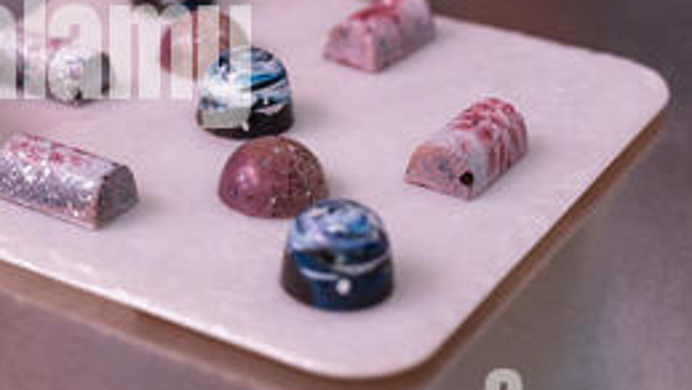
the blue and white chocolate bonbon at column 337, row 257 width (real)	2.7 centimeters
width of the speckled brown chocolate bonbon at column 271, row 180 in scene	2.7 centimeters
measured depth of the blue and white chocolate bonbon at column 337, row 257	54.0 centimeters
